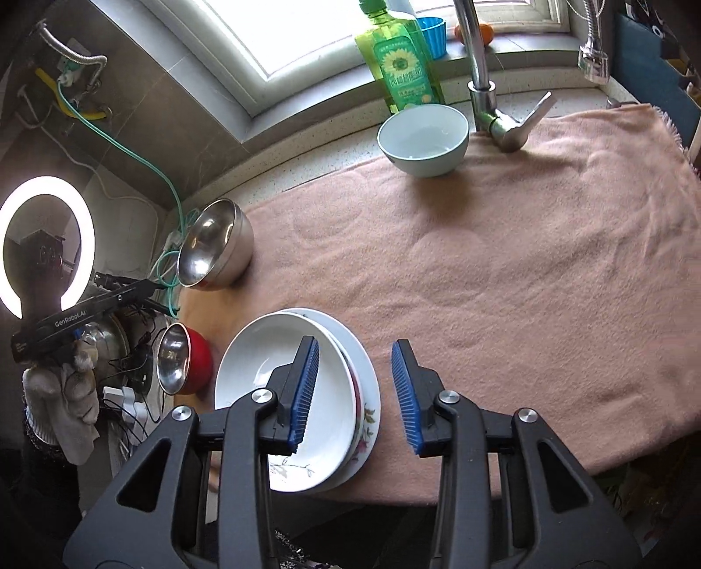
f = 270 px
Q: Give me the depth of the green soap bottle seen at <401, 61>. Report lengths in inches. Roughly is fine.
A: 11 inches.
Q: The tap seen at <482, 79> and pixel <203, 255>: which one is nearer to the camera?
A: The tap seen at <482, 79>.
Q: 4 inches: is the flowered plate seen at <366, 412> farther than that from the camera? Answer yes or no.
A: Yes.
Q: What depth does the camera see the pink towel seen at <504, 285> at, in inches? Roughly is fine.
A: 9 inches.
